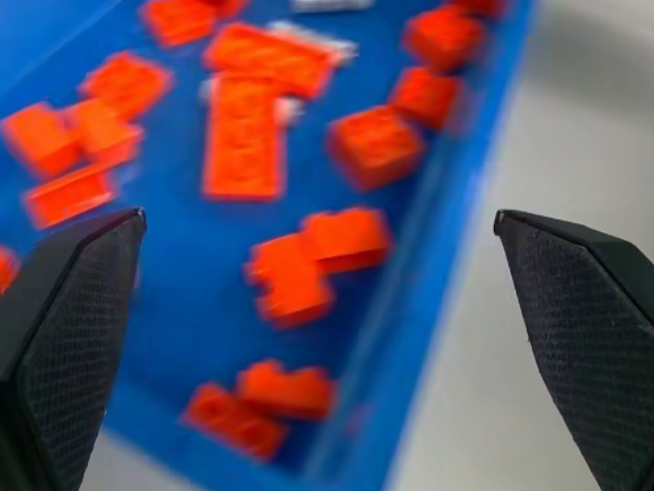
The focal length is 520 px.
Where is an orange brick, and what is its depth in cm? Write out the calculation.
Location: (377, 150)
Opposite edges: (338, 162), (413, 130)
Size in pixels = sqrt((413 - 338)^2 + (162 - 130)^2) = 82 px
True size: about 3.6 cm
Distance = focal length * true size / size in pixels = 520 * 3.6 / 82 = 22.8 cm
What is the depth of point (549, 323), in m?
0.084
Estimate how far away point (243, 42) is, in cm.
26.6
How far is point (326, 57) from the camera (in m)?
0.264
